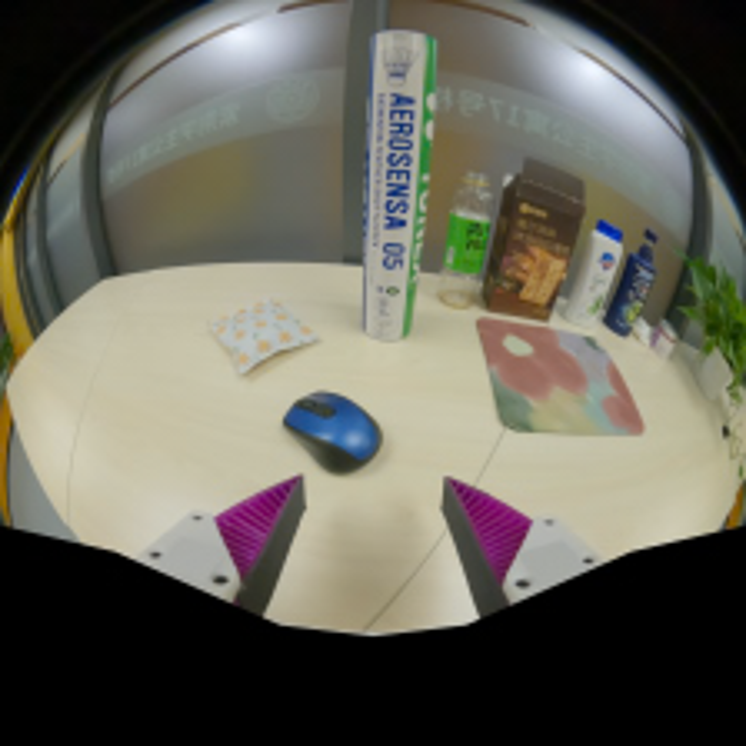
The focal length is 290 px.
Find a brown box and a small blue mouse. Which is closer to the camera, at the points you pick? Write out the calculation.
Brown box: at (541, 211), depth: about 30.3 cm
Small blue mouse: at (331, 427), depth: about 23.5 cm
Comparison: 23.5 < 30.3
Closer to the camera: small blue mouse
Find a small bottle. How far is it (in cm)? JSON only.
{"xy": [471, 221], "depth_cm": 33.6}
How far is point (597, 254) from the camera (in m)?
0.335
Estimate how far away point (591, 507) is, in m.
0.203
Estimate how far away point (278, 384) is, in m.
0.310
